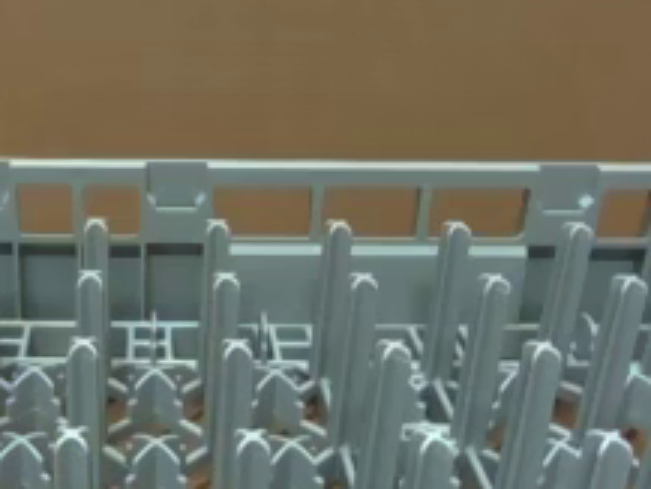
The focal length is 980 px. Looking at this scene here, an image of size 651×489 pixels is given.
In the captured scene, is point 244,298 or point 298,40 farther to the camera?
point 298,40

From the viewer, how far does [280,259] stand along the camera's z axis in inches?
18.87

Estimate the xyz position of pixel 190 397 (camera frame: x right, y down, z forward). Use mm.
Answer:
(-62, 70, 439)

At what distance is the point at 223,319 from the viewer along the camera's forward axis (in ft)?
1.37

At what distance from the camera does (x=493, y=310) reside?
0.41m

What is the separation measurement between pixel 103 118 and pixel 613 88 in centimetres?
30.4

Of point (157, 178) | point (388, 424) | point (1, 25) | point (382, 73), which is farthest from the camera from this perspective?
point (382, 73)

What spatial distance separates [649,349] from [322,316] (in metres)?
0.15

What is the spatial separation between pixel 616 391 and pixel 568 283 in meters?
0.07

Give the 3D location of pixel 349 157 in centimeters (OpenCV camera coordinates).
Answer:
(1.2, -5.3, 61.8)

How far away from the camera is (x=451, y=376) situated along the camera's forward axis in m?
0.47

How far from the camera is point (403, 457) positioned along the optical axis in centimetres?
37.5

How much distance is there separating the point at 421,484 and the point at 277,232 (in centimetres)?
26.6

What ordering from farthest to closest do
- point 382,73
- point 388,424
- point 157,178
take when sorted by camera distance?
point 382,73, point 157,178, point 388,424

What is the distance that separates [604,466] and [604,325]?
0.447 ft

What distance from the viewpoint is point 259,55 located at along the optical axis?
23.07 inches

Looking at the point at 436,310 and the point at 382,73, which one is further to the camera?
the point at 382,73

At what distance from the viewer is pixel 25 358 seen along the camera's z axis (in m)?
0.44

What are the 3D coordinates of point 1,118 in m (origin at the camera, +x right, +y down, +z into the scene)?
(-0.199, -0.078, 0.579)

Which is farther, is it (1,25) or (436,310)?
(1,25)

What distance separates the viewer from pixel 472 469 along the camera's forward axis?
40.5 centimetres

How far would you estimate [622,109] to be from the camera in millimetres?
629

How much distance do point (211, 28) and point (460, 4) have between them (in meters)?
0.14
